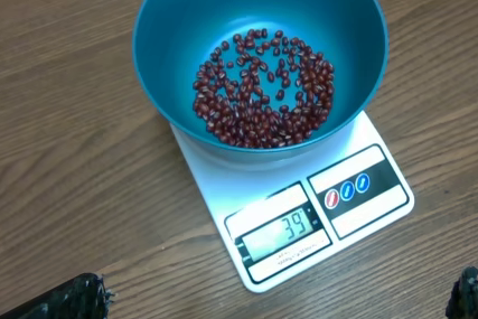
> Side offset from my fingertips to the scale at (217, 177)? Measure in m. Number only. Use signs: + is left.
0.052
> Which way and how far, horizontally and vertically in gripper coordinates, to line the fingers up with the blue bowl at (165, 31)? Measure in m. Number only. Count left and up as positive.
0.086, 0.044
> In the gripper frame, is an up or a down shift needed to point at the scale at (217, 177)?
down
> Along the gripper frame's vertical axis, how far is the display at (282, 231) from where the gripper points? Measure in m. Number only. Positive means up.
-0.097
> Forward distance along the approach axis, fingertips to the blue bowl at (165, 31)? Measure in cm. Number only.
21.0
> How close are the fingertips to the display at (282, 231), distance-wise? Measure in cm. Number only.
18.8
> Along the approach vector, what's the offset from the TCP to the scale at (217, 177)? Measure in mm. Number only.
186
